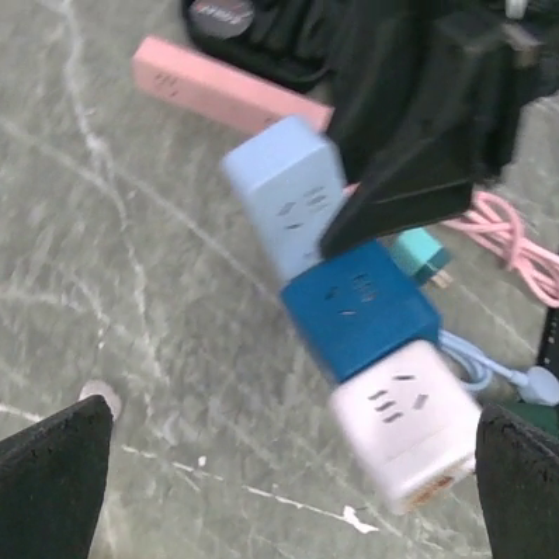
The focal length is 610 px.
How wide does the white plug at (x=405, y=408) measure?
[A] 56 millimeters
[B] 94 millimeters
A
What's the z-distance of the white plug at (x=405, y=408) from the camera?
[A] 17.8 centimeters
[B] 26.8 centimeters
B
